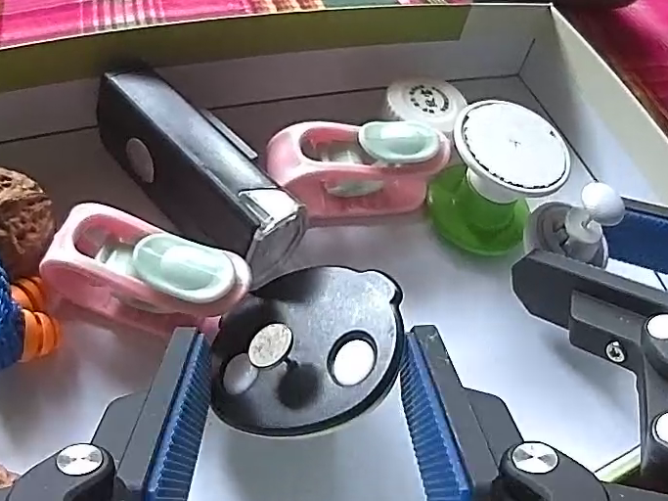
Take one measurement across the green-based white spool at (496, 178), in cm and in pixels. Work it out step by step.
Physical span ≈ 4.4 cm
Edges: (462, 248), (531, 111)
Span in the image = √((531 - 462)² + (248 - 111)²) = 153 px
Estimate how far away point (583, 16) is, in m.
0.274
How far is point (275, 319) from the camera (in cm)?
12.3
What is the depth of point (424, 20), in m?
0.189
